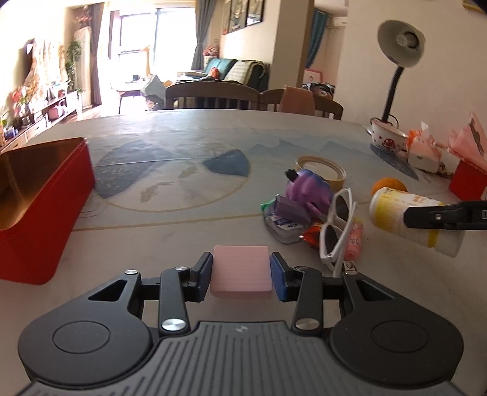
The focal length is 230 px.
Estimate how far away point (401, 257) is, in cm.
20.7
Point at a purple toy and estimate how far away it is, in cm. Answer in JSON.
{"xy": [306, 187], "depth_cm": 22.0}
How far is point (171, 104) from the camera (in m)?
0.96
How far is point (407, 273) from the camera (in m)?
0.19
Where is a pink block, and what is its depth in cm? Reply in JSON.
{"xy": [240, 273], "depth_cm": 14.3}
